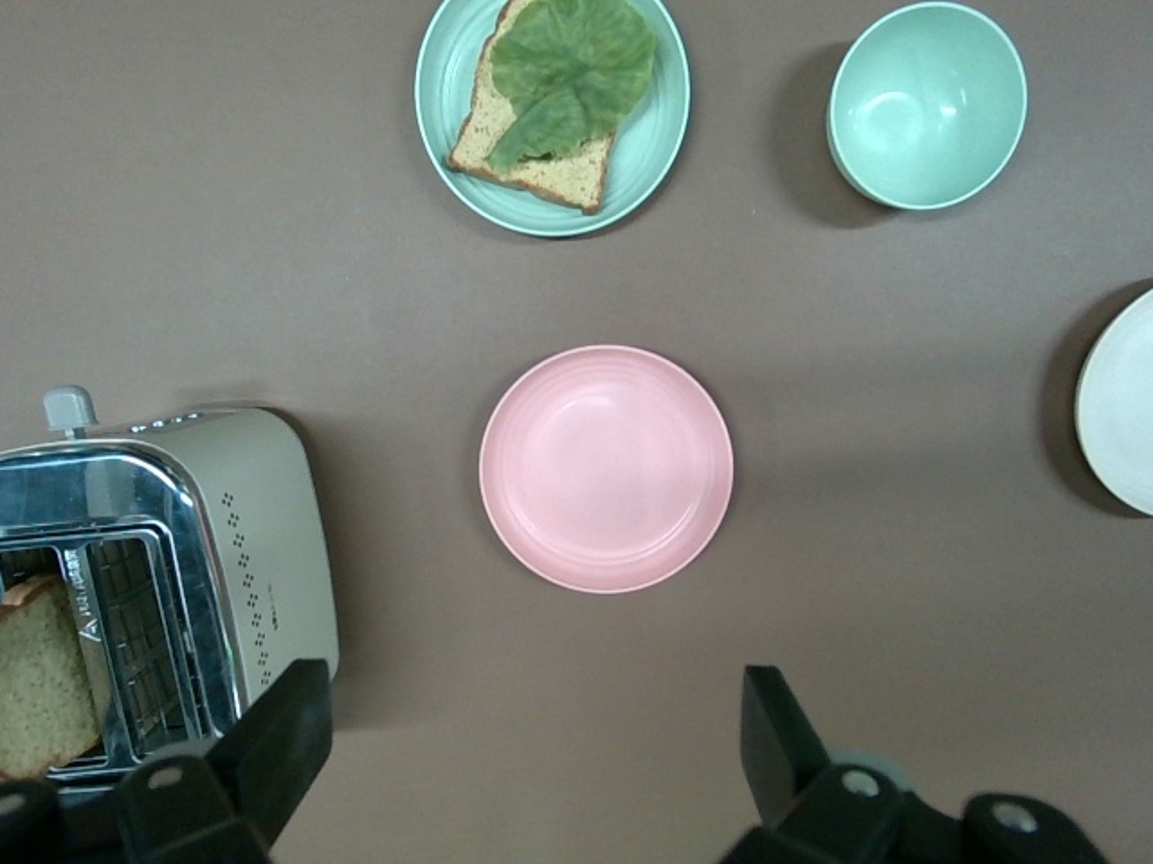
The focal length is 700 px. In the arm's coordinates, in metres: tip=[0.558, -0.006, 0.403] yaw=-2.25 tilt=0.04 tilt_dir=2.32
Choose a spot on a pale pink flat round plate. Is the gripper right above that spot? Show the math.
Pale pink flat round plate: pixel (606, 468)
Spot straight below the gripper: (572, 455)
Gap right in the image ≈ 0.026 m
Gap up in the image ≈ -0.012 m
Image right, in the arm's axes = (cos(yaw), sin(yaw)) = (cos(-2.25), sin(-2.25)) = (-0.628, -0.778)
Image up, in the arm's axes = (-sin(yaw), cos(yaw)) = (0.778, -0.628)
Move = gap right × image right + gap up × image up = 0.026 × (-0.628, -0.778) + (-0.012) × (0.778, -0.628) = (-0.026, -0.013) m
Target = tip + move = (0.558, -0.006) + (-0.026, -0.013) = (0.532, -0.019) m
Length of the move = √((-0.026)² + (-0.013)²) = 0.029 m
Lined up (within 0.02 m)? 0.029 ≥ 0.02, so no
